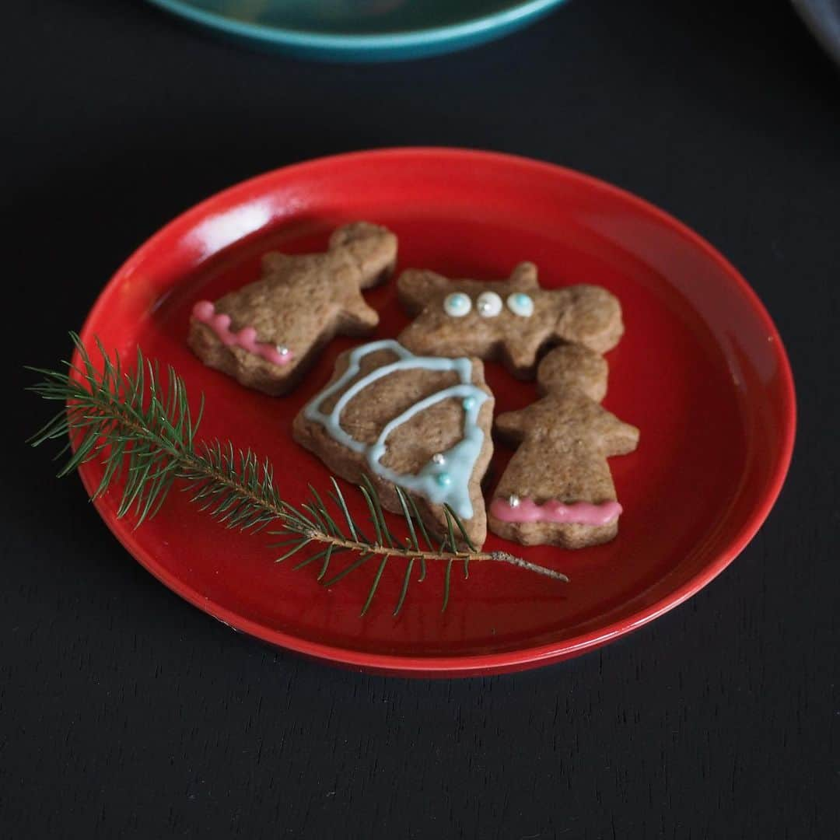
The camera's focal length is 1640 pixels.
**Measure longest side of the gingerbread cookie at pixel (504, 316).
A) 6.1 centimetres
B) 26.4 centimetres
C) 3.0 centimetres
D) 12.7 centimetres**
A) 6.1 centimetres

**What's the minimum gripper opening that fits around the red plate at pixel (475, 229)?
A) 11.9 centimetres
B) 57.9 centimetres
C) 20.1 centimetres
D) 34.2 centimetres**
C) 20.1 centimetres

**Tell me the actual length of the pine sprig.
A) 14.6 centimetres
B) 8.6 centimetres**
A) 14.6 centimetres

